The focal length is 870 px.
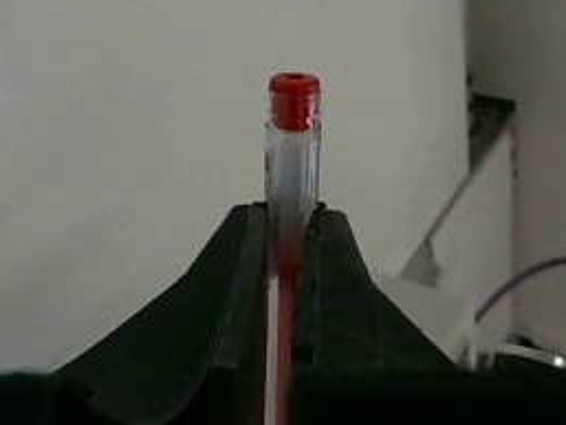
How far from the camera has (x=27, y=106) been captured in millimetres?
340

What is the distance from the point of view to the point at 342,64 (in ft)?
1.826

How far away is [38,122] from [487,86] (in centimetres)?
61.5

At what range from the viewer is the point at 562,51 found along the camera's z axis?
800 millimetres

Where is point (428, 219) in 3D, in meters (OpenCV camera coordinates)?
(0.126, 0.005, 0.749)

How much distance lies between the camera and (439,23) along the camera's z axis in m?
0.682

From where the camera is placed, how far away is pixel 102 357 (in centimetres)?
8.5

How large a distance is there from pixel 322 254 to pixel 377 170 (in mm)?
525

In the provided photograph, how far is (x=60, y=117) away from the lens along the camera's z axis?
1.168 feet

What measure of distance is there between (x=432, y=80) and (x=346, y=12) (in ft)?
0.569

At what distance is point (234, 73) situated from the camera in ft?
1.492

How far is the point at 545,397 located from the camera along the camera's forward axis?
0.111ft

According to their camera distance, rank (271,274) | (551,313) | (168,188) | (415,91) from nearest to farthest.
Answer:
(271,274)
(168,188)
(415,91)
(551,313)

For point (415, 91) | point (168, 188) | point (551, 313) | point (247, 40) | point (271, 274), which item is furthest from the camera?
point (551, 313)

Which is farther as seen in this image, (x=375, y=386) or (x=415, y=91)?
(x=415, y=91)

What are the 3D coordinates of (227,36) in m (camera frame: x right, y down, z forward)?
(-0.028, -0.091, 0.441)

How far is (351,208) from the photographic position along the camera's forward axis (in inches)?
24.25

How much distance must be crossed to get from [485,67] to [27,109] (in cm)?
61.0

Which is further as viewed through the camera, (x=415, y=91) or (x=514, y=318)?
(x=514, y=318)

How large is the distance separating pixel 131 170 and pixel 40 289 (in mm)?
68

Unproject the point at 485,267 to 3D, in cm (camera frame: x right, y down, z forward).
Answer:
(21.2, 5.6, 90.6)

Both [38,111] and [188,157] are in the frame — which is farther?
[188,157]

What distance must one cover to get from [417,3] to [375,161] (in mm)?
125
